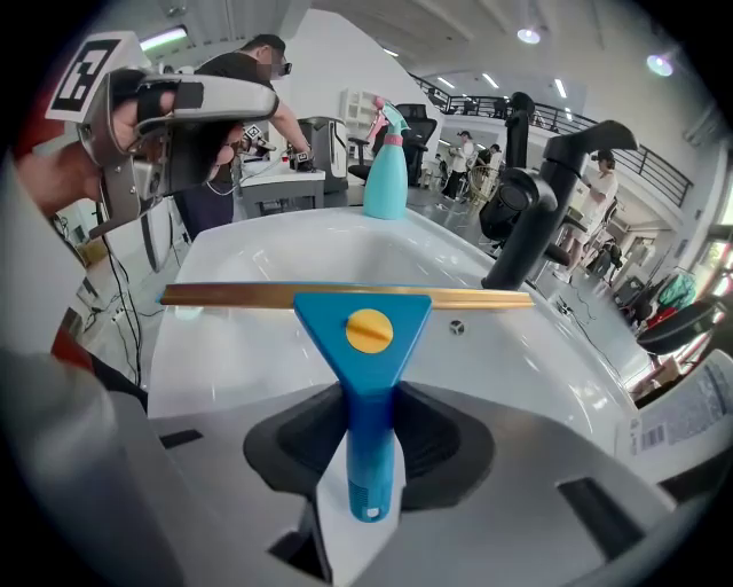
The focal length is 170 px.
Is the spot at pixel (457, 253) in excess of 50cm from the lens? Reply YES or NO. NO.
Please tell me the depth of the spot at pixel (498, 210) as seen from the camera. Depth: 76.3cm.
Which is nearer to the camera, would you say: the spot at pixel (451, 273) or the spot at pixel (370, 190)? The spot at pixel (451, 273), it seems.
